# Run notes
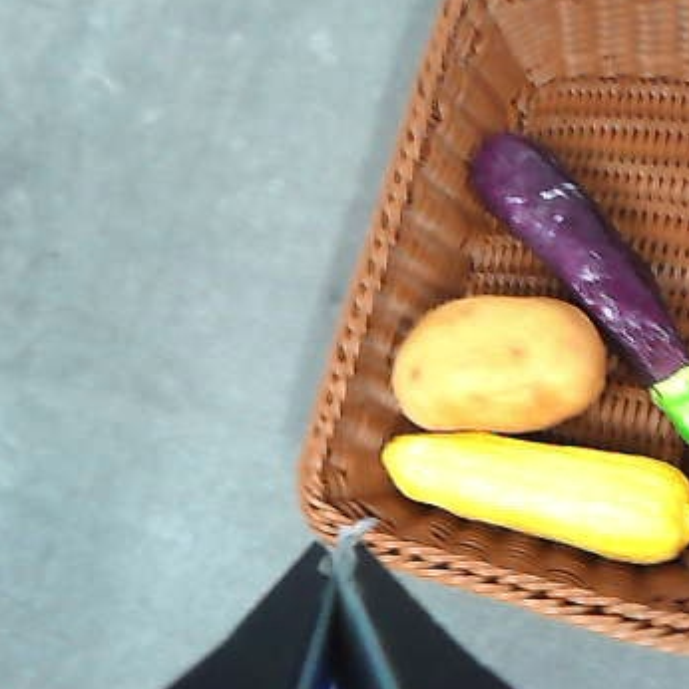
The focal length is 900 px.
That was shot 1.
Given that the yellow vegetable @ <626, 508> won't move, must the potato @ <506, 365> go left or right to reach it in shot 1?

right

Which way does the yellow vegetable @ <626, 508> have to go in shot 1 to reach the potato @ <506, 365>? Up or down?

up

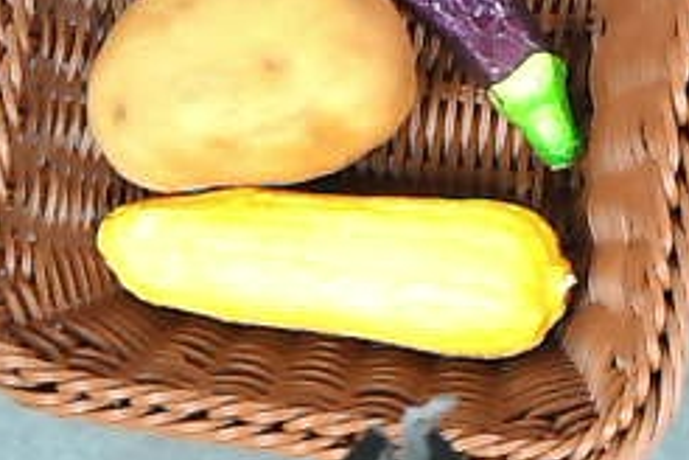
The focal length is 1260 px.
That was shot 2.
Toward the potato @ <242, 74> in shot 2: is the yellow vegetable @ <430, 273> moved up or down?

up

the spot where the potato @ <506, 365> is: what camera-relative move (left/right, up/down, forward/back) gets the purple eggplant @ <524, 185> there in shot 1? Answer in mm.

14mm to the left / 82mm down / 36mm back

